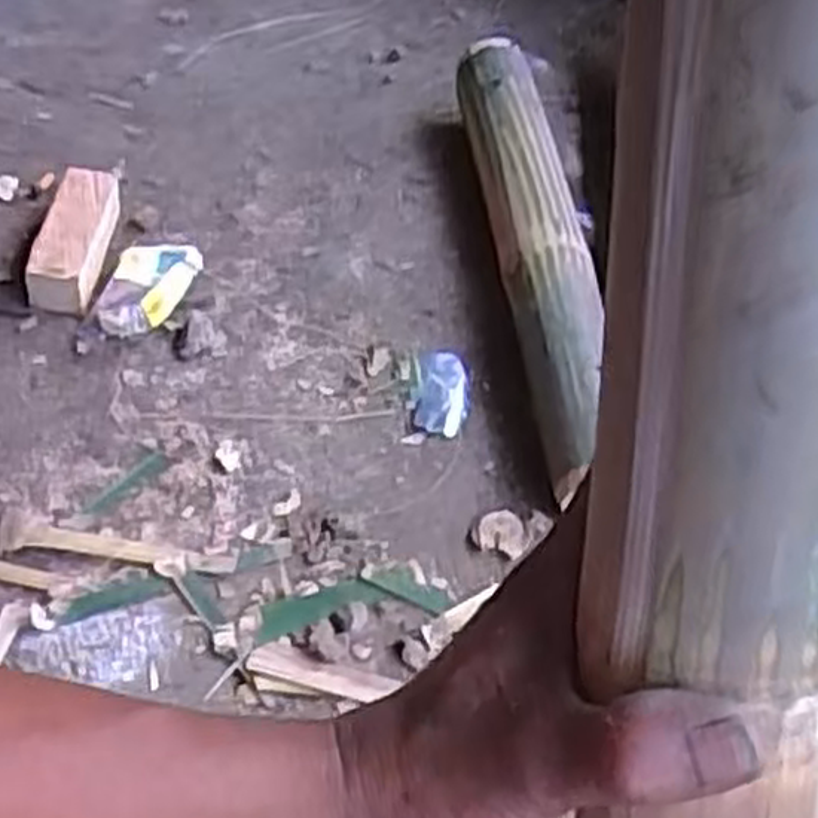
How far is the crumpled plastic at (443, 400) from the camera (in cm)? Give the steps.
Opposite edges: (439, 350), (439, 438)
Real size ≈ 6.8 cm
Size in the image = 438 − 350 = 88 px
Focal length ≈ 1140 px
Depth = focal length × real size ÷ size in the image = 1140 × 6.8 ÷ 88 = 88.1 cm
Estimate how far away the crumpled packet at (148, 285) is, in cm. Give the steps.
Opposite edges: (172, 244), (115, 338)
Real size ≈ 9.1 cm
Size in the image = √((172 − 115)² + (338 − 244)²) = 110 px
Depth = focal length × real size ÷ size in the image = 1140 × 9.1 ÷ 110 = 94.3 cm
